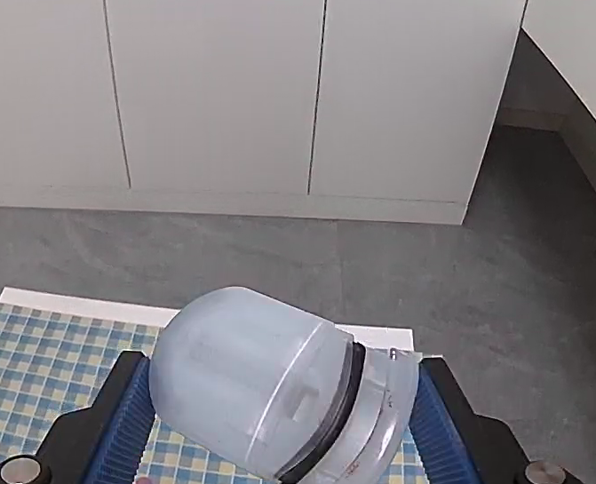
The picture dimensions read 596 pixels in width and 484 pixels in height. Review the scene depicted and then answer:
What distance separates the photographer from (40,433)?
52.9 centimetres

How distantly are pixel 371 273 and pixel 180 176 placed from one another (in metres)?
0.538

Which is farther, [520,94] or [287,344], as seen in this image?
[520,94]

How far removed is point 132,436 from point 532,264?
147.1 cm

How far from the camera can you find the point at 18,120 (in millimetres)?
1224

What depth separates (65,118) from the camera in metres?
1.230

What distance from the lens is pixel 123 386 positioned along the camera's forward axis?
0.097 m

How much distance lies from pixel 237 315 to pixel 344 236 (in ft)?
4.353

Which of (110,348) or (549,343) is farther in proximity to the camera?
(549,343)

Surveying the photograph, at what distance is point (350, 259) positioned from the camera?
1373 millimetres

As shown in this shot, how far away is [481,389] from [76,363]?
2.827 feet

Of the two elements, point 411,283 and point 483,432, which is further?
point 411,283

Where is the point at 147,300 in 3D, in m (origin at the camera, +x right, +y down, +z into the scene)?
(-0.347, 0.137, 1.238)

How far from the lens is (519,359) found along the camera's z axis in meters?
1.181

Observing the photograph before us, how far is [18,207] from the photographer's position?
4.686 ft

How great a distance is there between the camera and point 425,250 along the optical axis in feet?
4.643

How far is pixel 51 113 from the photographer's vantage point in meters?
1.217

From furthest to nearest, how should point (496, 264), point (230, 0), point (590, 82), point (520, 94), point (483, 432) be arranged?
point (520, 94) → point (496, 264) → point (230, 0) → point (590, 82) → point (483, 432)

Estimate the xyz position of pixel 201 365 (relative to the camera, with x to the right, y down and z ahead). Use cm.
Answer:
(-1.9, 2.5, 10.6)

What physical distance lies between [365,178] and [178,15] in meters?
0.612

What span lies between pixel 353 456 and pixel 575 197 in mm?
1784

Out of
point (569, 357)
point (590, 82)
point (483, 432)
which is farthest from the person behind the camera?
point (569, 357)

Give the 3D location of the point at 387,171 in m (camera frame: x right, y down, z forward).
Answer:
(0.226, -0.176, 1.364)
